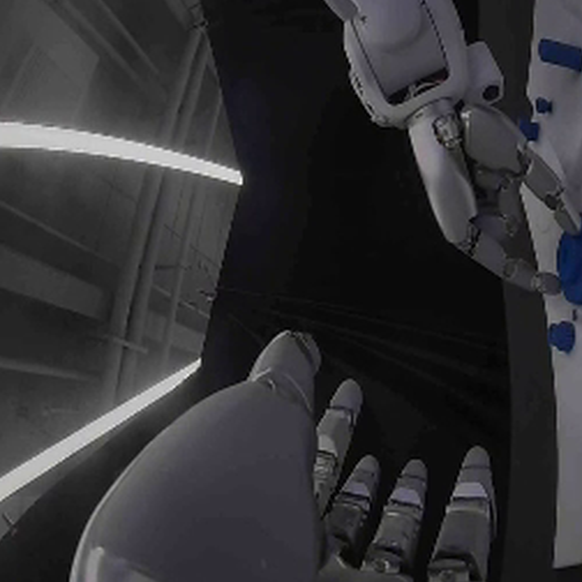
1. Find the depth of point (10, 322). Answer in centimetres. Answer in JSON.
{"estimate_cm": 155}
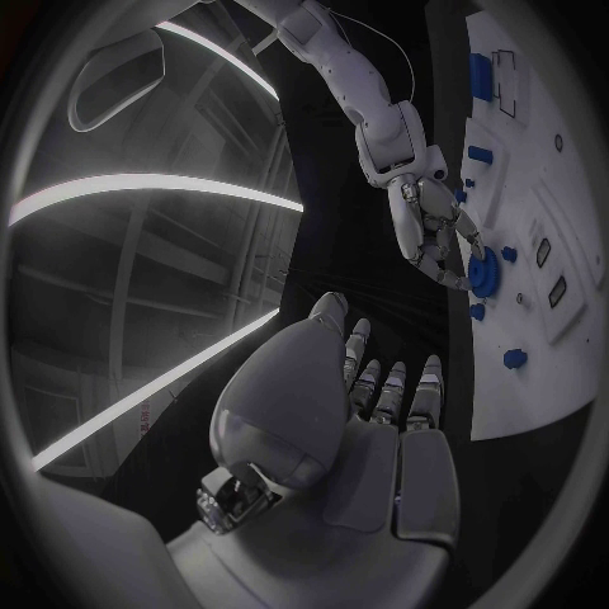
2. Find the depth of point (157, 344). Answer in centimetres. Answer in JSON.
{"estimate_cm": 173}
